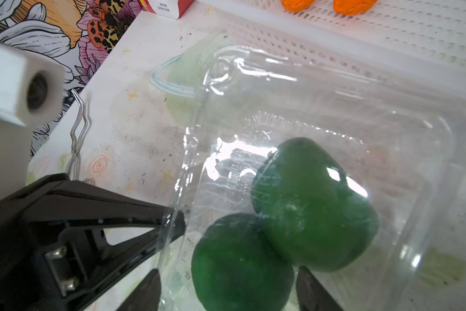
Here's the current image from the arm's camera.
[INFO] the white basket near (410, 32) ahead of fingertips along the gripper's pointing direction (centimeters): 22
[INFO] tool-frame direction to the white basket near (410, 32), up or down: up
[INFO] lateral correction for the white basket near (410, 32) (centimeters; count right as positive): 22
